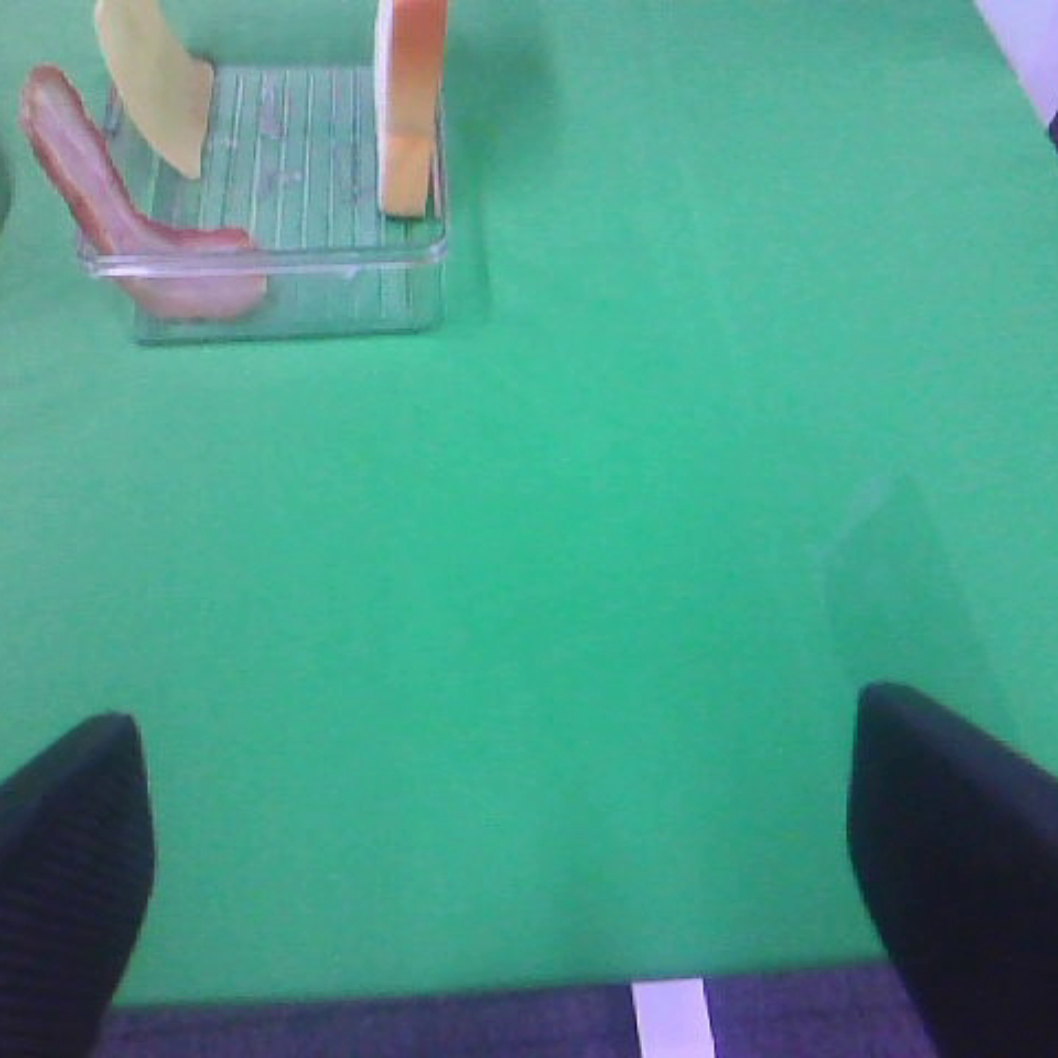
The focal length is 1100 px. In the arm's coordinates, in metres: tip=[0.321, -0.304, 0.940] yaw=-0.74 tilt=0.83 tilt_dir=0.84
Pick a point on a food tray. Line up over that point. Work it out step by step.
Food tray: pixel (274, 265)
Where the gripper would land: (472, 944)
Offset right in the image: about -0.071 m
Offset up in the image: about 0.225 m
Image right, in the arm's axes = (cos(yaw), sin(yaw)) = (cos(-0.74), sin(-0.74)) = (0.738, -0.674)
Image up, in the arm's axes = (-sin(yaw), cos(yaw)) = (0.674, 0.738)
Move = offset right * image right + offset up * image up = -0.071 * (0.738, -0.674) + 0.225 * (0.674, 0.738) = (0.099, 0.214) m
Target = tip + move = (0.321, -0.304) + (0.099, 0.214) = (0.420, -0.090) m
Length of the move = sqrt(0.099^2 + 0.214^2) = 0.236 m
Lined up before moving (within 0.02 m)? 0.236 >= 0.02, so no
